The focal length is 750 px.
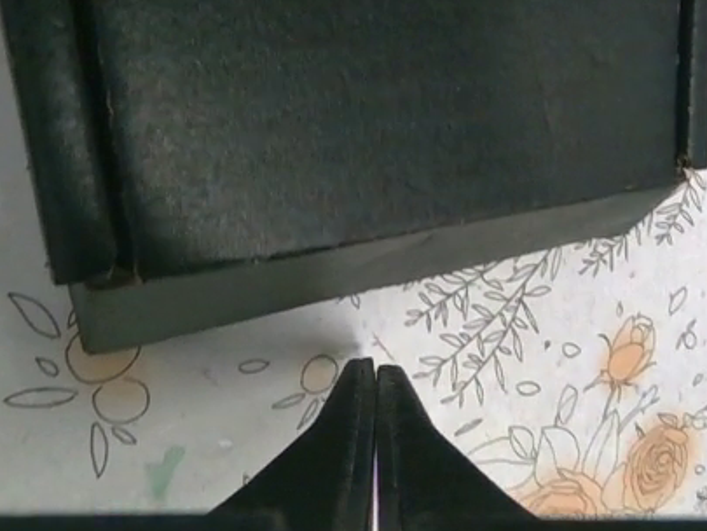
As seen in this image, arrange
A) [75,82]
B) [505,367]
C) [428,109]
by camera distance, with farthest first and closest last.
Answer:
[505,367] > [428,109] > [75,82]

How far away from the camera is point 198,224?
109mm

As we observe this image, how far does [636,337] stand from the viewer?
0.196m

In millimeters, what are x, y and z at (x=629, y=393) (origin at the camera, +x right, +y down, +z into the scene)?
(75, 35, 198)

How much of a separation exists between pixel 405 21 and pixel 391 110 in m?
0.014

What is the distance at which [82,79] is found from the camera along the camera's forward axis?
0.101 meters

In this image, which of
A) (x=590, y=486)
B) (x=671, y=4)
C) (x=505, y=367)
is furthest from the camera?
(x=590, y=486)

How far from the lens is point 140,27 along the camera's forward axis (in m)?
0.102

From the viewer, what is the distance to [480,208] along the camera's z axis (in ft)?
0.428

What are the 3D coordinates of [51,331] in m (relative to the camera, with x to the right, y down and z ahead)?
(-0.051, 0.011, 0.129)

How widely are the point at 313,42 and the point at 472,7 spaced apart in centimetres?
3.0

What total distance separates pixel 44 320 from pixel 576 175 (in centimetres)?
9.9

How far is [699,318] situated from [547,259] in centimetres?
6.2

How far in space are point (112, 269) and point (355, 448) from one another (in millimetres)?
41

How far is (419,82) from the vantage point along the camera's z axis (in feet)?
0.399

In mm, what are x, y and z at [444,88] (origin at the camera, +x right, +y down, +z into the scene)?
(15, -29, 124)

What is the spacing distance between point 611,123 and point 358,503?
9.4 centimetres

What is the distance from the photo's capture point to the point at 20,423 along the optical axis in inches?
5.10

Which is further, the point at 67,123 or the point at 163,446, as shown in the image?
the point at 163,446

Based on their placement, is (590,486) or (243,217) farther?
(590,486)

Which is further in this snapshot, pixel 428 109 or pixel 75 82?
pixel 428 109

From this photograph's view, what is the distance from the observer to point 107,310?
0.370 ft

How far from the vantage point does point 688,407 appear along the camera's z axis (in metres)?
0.212
